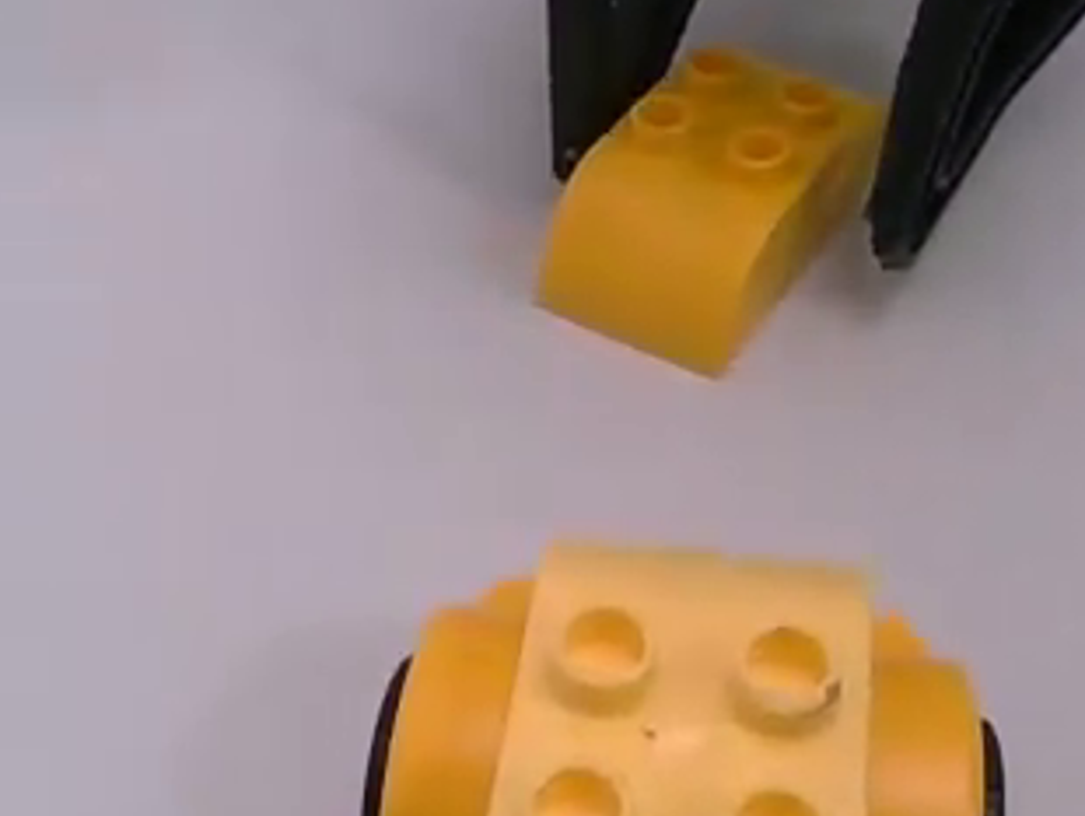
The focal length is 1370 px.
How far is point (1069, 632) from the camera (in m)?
0.175
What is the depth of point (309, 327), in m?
0.206
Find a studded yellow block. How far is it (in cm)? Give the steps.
Position in the image: (691, 218)
Edges: (590, 157), (817, 250)
Span in pixels = sqrt((817 - 590)^2 + (250 - 157)^2) = 245 px
Physical span ≈ 3.8 cm
Distance = focal length * physical span / span in pixels = 1370 * 3.8 / 245 = 21.2 cm
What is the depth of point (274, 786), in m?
0.158
